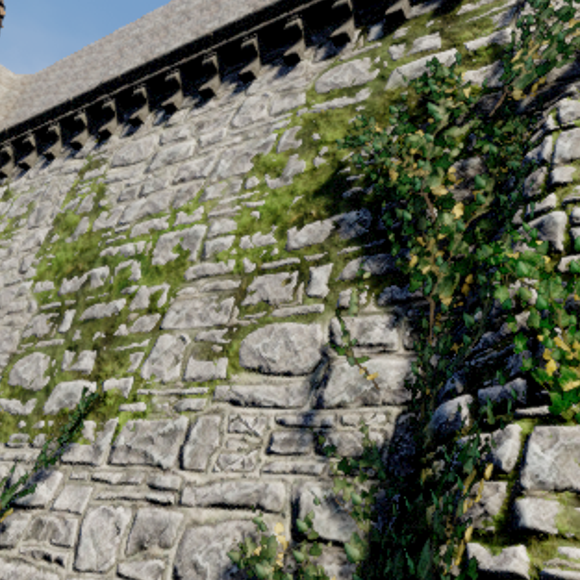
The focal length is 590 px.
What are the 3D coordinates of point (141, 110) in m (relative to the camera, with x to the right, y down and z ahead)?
(-3.15, -3.80, 13.15)

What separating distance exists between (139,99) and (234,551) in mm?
10350

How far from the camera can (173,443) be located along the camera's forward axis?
23.6 feet

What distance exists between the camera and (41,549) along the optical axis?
292 inches

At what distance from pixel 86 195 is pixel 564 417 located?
10.9 meters

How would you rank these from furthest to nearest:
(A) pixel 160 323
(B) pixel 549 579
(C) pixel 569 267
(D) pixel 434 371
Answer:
(A) pixel 160 323 → (D) pixel 434 371 → (C) pixel 569 267 → (B) pixel 549 579

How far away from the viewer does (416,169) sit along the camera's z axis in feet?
23.1

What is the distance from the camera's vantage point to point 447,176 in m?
7.26

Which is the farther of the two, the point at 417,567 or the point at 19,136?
the point at 19,136

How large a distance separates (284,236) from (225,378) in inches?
86.9

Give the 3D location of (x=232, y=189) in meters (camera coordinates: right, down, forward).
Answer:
(-0.90, -1.57, 9.70)

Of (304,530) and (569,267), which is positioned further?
(304,530)

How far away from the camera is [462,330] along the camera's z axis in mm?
5592

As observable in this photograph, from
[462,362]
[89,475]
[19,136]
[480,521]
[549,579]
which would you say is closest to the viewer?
[549,579]

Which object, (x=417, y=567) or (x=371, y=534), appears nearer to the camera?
(x=417, y=567)

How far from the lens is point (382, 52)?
31.4 ft

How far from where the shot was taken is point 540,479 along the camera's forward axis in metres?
3.67

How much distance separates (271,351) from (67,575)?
359 centimetres

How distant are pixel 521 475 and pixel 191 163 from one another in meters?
8.58

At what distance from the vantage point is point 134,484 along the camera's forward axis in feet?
23.5

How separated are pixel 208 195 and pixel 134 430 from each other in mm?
4143

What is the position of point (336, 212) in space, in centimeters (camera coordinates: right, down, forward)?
(63, -102, 801)

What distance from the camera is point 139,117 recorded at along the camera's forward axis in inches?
510
